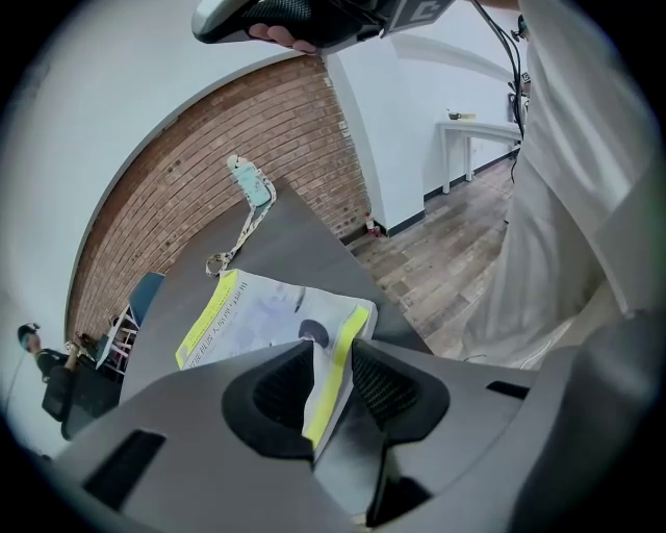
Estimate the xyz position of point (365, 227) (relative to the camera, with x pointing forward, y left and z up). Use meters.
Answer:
(1.549, -0.335, 0.360)

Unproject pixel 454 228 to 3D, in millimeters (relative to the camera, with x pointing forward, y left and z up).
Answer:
(1224, -1117, 318)

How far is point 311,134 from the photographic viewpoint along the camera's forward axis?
0.94 m

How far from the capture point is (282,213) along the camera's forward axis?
456 millimetres

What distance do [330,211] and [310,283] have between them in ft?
4.02

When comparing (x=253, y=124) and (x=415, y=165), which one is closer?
(x=253, y=124)

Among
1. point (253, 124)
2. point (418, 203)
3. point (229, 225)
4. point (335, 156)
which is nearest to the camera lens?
point (229, 225)

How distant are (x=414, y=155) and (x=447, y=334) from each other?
1320 mm

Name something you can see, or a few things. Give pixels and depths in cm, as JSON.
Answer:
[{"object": "book", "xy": [260, 311], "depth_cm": 19.5}, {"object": "bottle", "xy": [247, 183], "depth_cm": 57.9}, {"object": "dark grey table", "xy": [302, 223], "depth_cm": 35.5}]

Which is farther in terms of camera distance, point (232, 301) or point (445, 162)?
point (445, 162)

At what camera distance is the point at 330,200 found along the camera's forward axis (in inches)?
50.58

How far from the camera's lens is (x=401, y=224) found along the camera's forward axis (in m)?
1.39

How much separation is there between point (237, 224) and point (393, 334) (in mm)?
704

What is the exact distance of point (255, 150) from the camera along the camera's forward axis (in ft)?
2.88

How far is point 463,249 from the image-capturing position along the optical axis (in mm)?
1058

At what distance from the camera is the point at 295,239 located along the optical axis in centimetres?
31.6

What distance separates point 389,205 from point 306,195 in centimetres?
69.4

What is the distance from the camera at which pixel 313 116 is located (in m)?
0.86
